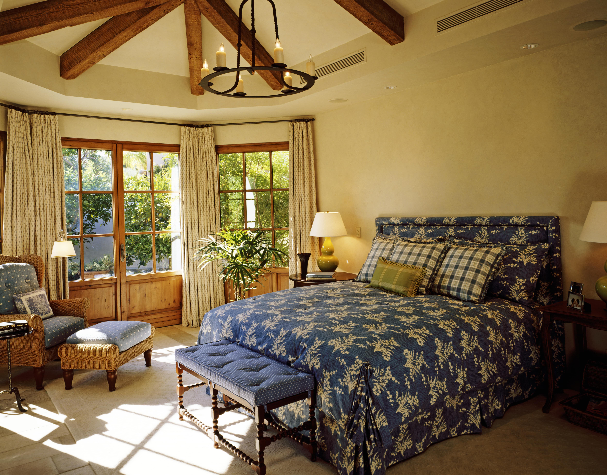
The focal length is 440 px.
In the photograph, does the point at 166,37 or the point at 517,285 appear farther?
the point at 166,37

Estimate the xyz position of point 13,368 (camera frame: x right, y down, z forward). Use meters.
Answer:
(-2.76, 1.25, 4.16)

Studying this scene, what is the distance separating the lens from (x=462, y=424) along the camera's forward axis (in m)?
2.72

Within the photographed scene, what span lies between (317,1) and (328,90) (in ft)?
2.81

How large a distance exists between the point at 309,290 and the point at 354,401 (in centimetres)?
174

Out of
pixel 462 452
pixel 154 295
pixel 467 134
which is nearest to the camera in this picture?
pixel 462 452

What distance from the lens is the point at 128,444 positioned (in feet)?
8.98

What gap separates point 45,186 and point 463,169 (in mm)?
4396

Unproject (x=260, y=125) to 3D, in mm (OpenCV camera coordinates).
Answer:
(-562, -1462, 5730)

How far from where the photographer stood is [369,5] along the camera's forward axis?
10.8ft

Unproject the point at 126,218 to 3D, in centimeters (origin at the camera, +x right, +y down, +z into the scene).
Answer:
(-221, -24, 548)

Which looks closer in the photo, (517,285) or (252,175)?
(517,285)

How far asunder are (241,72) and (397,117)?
1936 mm

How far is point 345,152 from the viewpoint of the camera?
5.25 meters

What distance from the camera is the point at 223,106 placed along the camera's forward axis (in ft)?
16.9

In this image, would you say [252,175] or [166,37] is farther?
[252,175]

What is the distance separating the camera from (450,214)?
13.7 ft

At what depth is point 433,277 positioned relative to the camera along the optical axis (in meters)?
3.54

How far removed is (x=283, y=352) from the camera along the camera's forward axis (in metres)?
2.66

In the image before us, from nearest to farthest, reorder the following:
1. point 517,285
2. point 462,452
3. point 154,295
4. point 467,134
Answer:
point 462,452, point 517,285, point 467,134, point 154,295

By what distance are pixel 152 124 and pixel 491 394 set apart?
481 cm

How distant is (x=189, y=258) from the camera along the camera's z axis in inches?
224

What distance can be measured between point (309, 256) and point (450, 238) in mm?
1861
